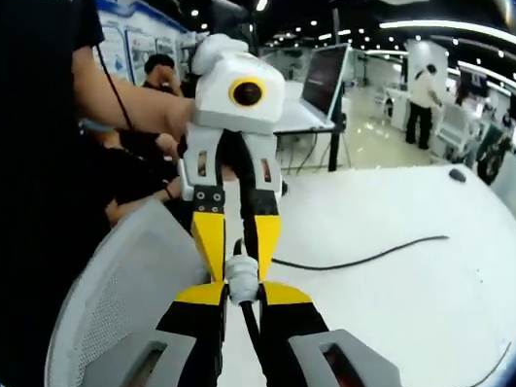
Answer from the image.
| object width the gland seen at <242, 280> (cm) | 2 |
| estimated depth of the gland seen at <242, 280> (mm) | 108 |
